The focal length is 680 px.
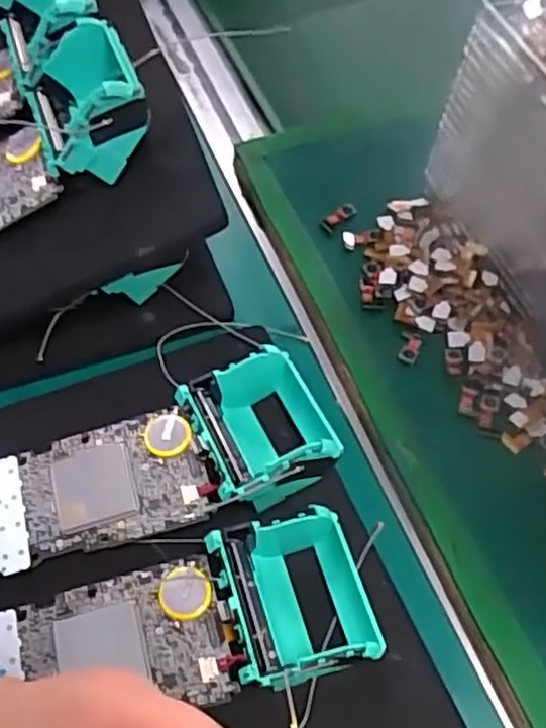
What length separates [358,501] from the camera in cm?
34.4

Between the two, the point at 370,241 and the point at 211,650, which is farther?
the point at 370,241

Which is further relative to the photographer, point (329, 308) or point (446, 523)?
point (329, 308)

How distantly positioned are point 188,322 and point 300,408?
0.088 meters

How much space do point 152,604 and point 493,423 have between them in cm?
19.7

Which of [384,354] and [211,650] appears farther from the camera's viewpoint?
[384,354]

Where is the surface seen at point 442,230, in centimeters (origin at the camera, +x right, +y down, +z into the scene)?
(9.6, -7.5, 43.2)

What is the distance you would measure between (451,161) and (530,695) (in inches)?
11.57

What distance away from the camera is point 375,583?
12.82 inches

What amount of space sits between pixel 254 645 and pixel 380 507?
10.6 cm

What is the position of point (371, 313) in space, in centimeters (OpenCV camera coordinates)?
(5.4, -2.7, 40.9)

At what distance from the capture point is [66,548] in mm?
316

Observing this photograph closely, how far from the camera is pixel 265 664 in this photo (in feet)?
0.877

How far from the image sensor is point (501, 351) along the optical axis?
38.6cm

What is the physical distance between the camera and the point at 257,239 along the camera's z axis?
467 millimetres

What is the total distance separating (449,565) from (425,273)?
165mm

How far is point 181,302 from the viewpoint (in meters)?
0.412

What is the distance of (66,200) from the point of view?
0.380 meters

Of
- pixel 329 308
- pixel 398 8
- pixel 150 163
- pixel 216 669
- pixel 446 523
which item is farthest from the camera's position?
pixel 398 8

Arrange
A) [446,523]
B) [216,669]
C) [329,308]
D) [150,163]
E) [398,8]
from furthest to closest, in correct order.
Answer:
1. [398,8]
2. [329,308]
3. [150,163]
4. [446,523]
5. [216,669]

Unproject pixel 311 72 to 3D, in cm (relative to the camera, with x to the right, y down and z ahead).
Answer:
(2.9, -25.2, 65.0)

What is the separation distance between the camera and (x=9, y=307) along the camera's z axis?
0.372 m
